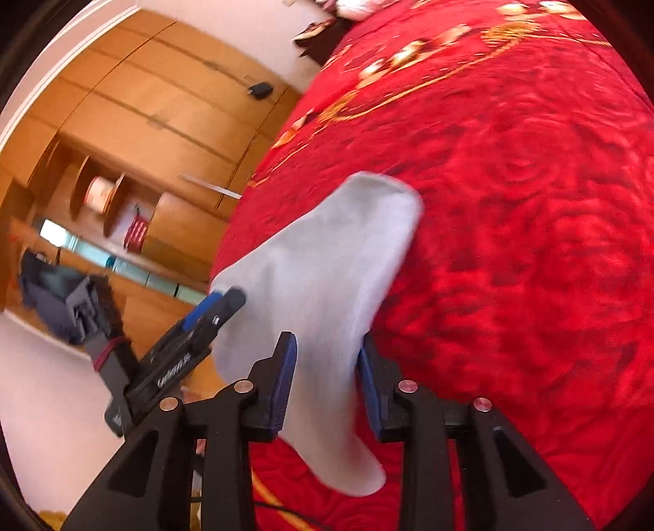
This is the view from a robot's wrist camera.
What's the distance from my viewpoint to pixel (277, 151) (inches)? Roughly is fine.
Approx. 18 inches
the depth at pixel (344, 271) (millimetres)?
Approx. 149 millimetres
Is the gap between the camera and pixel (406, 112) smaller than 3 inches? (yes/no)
No
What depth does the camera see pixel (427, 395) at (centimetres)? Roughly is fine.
Approx. 7 centimetres
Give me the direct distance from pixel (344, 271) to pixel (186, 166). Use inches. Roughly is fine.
Approx. 72 inches
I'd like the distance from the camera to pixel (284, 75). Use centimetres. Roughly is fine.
Approx. 193 centimetres
